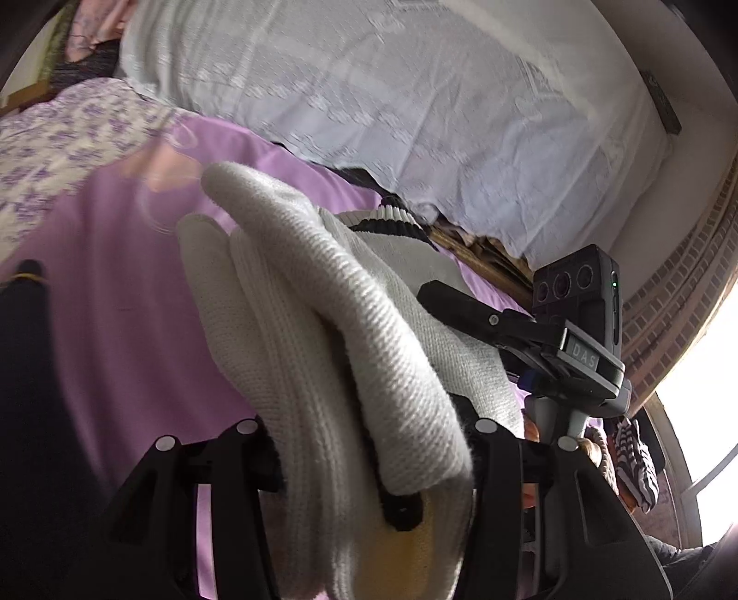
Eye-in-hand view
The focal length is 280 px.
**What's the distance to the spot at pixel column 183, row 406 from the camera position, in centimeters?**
The camera is 15.5 centimeters from the spot at pixel column 183, row 406.

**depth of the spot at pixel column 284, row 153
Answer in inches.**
Roughly 21.8 inches.

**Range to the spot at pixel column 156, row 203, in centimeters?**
Around 26.7 centimeters.

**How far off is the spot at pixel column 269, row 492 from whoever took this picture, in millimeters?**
I'd estimate 72 millimeters.

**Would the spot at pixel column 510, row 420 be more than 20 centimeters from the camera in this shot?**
no

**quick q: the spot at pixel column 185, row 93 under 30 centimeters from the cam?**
no

